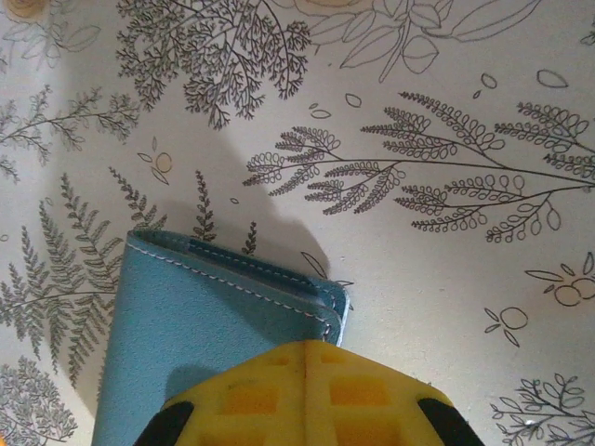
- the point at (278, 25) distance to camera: 11.1 centimeters
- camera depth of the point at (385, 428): 5.8 centimeters
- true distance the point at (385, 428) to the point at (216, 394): 3.0 centimeters
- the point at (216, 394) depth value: 6.6 centimeters
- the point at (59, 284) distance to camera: 15.8 centimeters
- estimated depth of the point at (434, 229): 9.6 centimeters
